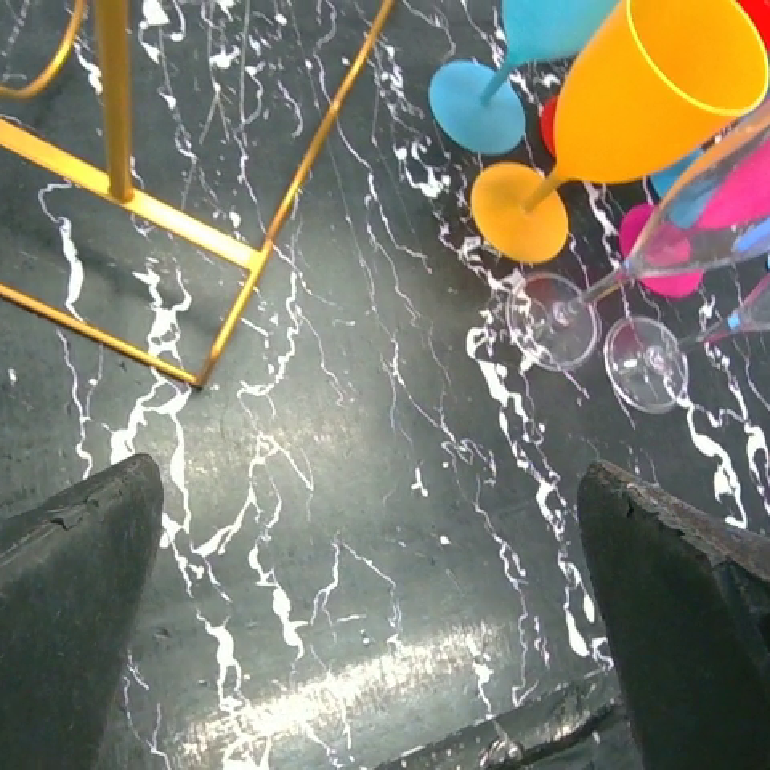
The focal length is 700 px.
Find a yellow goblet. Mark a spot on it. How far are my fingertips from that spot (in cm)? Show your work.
Where the fingertips would meet: pixel (367, 474), depth ≈ 14.9 cm
Yellow goblet: pixel (629, 113), depth ≈ 33.0 cm
Ahead = object depth − fingertip depth = 33.0 − 14.9 = 18.1 cm
Right of the fingertips ≈ 12.2 cm
Down from the fingertips ≈ -15.1 cm
Distance = √(ahead² + right² + down²) = √(18.1² + 12.2² + (-15.1)²) = 26.5 cm
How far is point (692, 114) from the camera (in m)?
0.316
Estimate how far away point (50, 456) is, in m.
0.334
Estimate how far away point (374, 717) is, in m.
0.351
